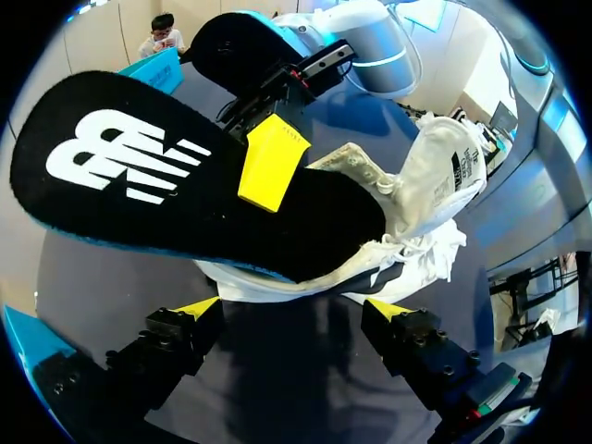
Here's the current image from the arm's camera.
Input: the spot at pixel (x=274, y=132) further than 0.042 m from cam
1. Yes
2. No
Output: 1. Yes
Input: The spot at pixel (x=271, y=108) or the spot at pixel (x=349, y=129): which one is farther away from the camera?
1. the spot at pixel (x=349, y=129)
2. the spot at pixel (x=271, y=108)
Output: 1. the spot at pixel (x=349, y=129)
Input: I'd like to know which is nearer the camera: the spot at pixel (x=297, y=356) or the spot at pixel (x=225, y=154).
1. the spot at pixel (x=225, y=154)
2. the spot at pixel (x=297, y=356)
Output: 1. the spot at pixel (x=225, y=154)
Input: What's the distance between the spot at pixel (x=297, y=356) and the spot at pixel (x=263, y=211)?
1. 0.54 m
2. 0.16 m
3. 0.29 m
Output: 2. 0.16 m
Input: Report the depth value at the spot at pixel (x=189, y=273).
1. 0.19 m
2. 0.33 m
3. 0.11 m
Output: 1. 0.19 m
Input: I'd like to know the distance between the spot at pixel (x=271, y=108) and the spot at pixel (x=225, y=154).
1. 0.02 m
2. 0.03 m
Output: 2. 0.03 m
